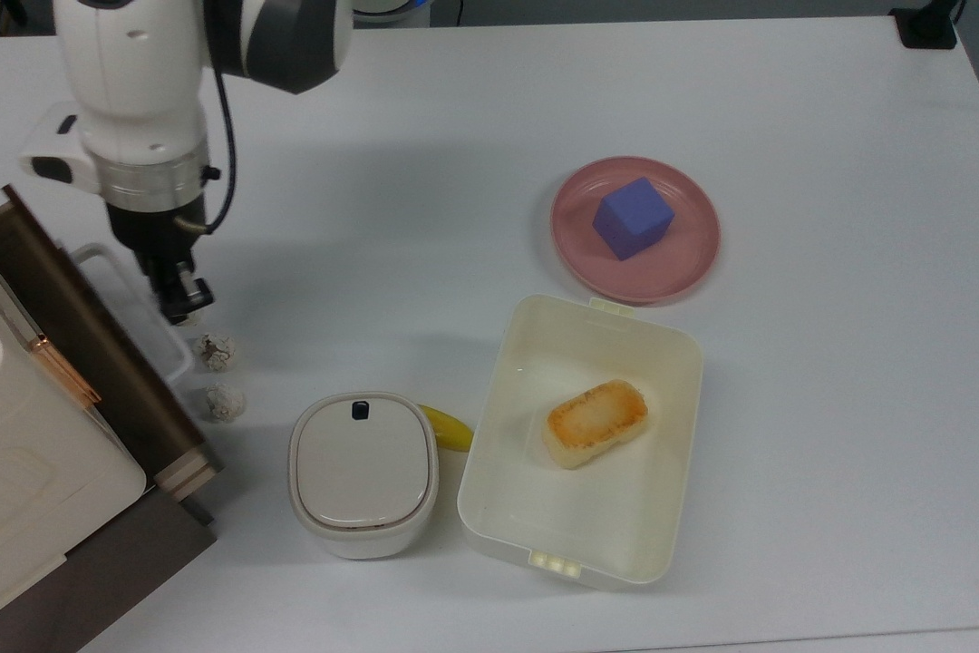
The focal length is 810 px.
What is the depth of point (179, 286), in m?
0.72
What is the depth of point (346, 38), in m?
0.58
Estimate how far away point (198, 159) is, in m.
0.58
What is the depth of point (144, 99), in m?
0.51
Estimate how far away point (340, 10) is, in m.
0.56
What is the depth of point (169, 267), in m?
0.65
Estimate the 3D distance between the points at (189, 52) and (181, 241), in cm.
16.7
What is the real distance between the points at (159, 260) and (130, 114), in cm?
17.3
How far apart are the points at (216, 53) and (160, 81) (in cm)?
7.7
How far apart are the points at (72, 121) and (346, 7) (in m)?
0.21
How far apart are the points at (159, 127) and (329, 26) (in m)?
0.14
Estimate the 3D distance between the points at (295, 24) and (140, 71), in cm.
11.1
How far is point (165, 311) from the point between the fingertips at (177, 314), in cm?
1.6
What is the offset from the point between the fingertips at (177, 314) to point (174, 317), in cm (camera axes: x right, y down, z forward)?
0.4, 0.4, -2.0
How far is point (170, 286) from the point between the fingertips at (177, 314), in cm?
6.7
